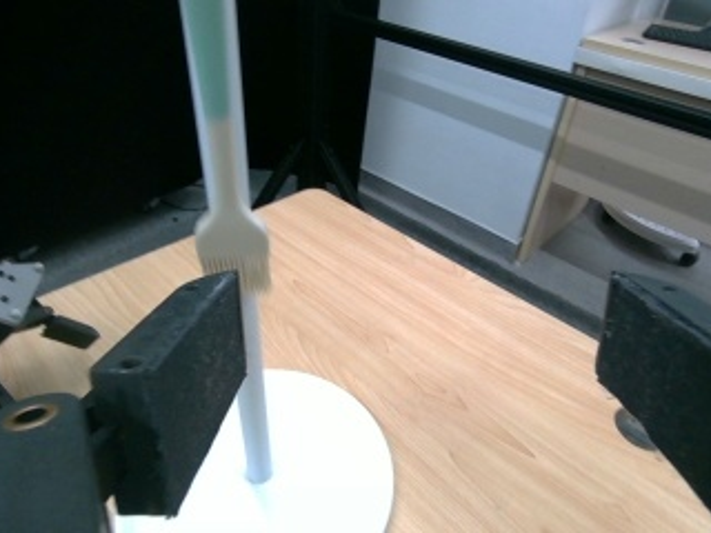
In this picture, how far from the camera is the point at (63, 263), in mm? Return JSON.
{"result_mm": 1483}
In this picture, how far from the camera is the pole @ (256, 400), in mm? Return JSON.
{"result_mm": 318}
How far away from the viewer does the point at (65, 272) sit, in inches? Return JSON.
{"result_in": 57.2}
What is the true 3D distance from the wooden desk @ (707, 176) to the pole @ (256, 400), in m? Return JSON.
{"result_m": 1.324}
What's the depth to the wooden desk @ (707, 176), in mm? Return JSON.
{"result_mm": 1173}
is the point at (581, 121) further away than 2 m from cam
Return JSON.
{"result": false}
